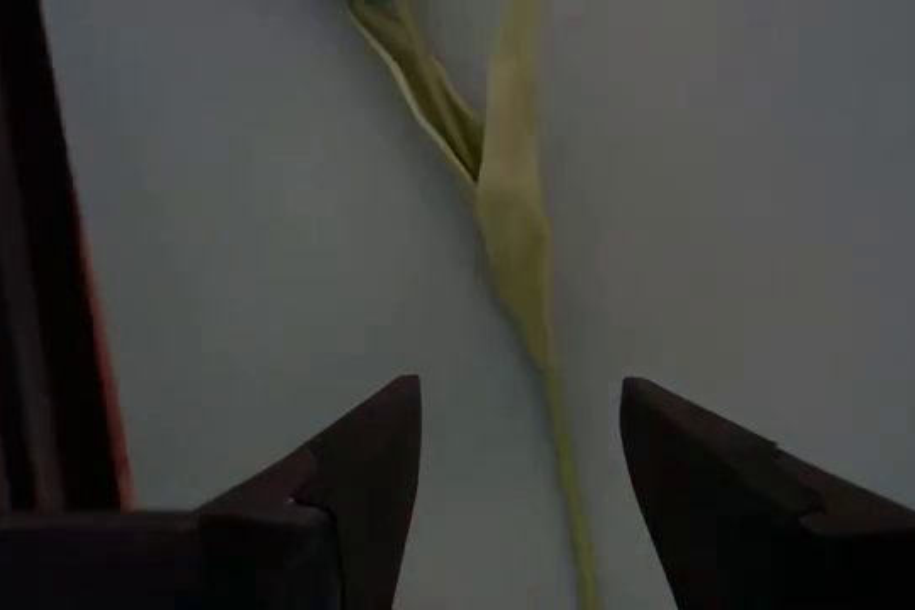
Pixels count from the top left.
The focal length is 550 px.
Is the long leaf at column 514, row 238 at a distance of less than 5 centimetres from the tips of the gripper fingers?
No.
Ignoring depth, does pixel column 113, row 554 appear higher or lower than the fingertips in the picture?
Lower.
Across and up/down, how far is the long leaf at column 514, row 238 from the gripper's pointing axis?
0.1 centimetres to the right, 2.0 centimetres up.
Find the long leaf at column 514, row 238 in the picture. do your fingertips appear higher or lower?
Lower.
